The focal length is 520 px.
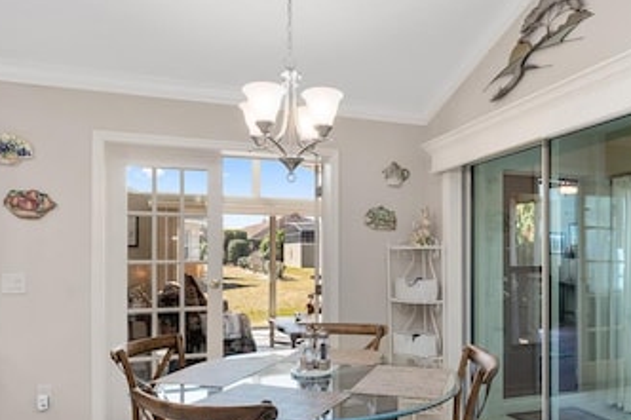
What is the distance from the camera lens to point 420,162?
4201 millimetres

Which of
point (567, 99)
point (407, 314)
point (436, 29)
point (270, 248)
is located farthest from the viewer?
point (270, 248)

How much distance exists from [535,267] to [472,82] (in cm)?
140

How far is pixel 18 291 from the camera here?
3.41m

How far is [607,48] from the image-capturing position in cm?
240

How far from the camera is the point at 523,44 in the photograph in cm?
303

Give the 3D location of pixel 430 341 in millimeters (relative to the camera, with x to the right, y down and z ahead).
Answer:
(887, 1000, 3811)

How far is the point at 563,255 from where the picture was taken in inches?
111

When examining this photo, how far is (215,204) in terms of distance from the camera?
12.9 ft

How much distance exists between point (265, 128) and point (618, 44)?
168 centimetres

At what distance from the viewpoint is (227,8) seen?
3.16m

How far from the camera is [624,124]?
241 centimetres

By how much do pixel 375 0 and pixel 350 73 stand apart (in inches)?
26.1

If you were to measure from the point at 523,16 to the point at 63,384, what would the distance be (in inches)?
145

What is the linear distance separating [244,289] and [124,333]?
152 inches

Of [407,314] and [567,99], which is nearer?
[567,99]

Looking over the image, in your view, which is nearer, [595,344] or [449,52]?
[595,344]

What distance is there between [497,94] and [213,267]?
232 centimetres

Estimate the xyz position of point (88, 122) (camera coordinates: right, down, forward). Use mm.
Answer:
(-1455, -558, 3599)

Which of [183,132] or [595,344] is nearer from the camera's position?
[595,344]

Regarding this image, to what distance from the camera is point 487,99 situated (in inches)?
134

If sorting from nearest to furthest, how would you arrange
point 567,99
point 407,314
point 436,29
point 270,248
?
point 567,99
point 436,29
point 407,314
point 270,248

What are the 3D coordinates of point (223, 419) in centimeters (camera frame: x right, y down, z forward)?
(-25, 58, 143)
